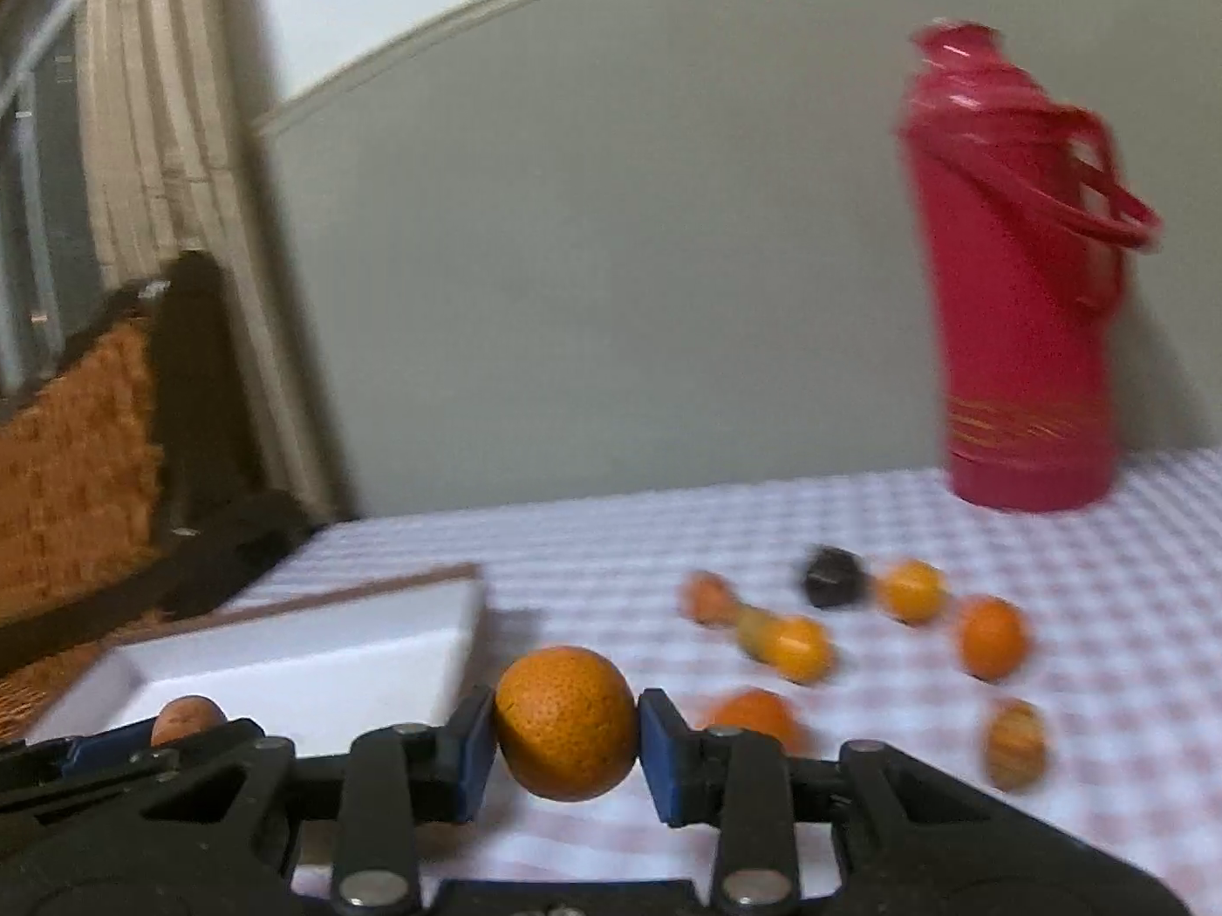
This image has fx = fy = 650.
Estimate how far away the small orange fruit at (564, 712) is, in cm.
13.8
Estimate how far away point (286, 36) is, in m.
0.616
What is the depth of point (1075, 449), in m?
0.347
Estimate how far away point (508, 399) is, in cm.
68.2
